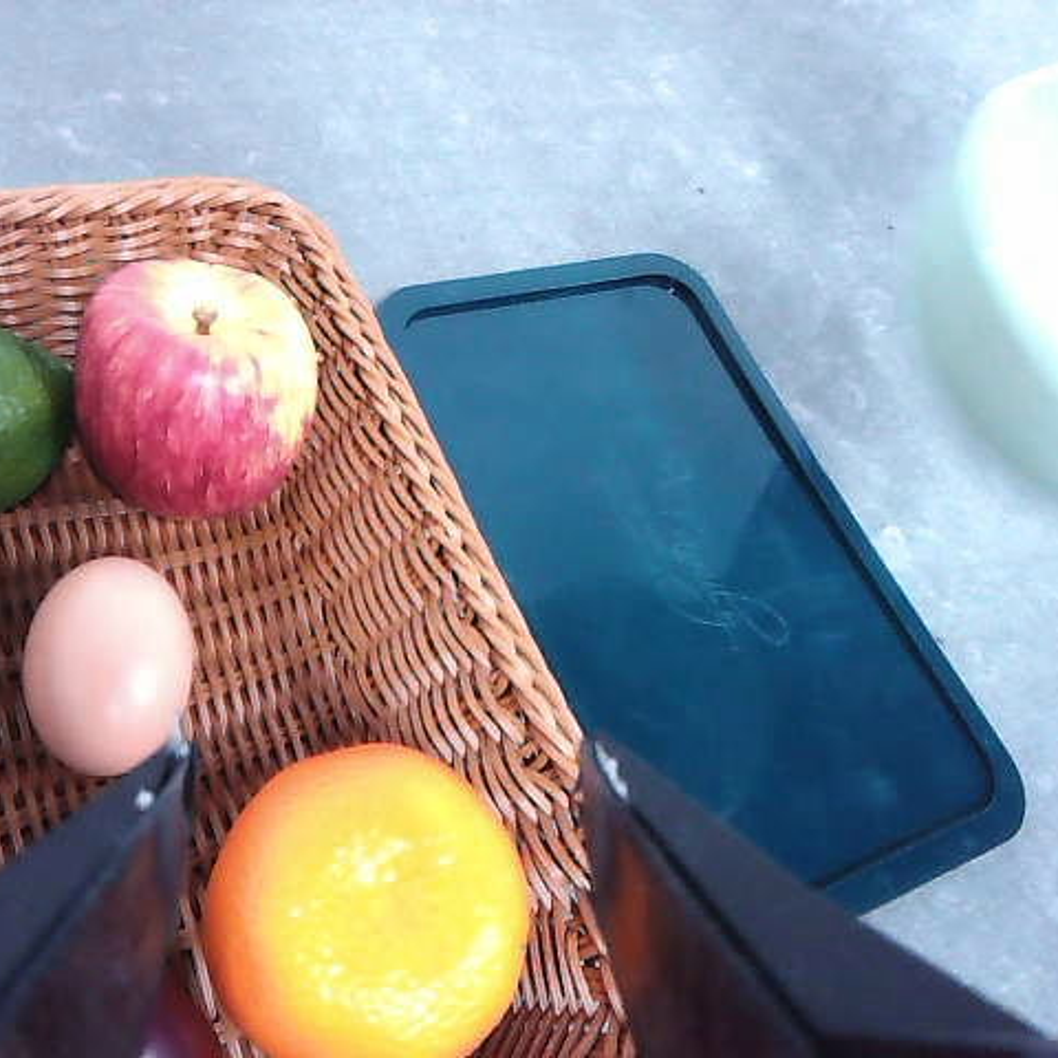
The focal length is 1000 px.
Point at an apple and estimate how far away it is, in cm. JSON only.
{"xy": [199, 364], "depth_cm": 27.1}
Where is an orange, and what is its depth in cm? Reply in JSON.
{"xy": [364, 924], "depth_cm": 22.2}
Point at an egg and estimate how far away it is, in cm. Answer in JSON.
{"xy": [111, 649], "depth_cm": 25.6}
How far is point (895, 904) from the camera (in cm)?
33.6
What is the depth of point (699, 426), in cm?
41.7
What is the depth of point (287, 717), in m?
0.303
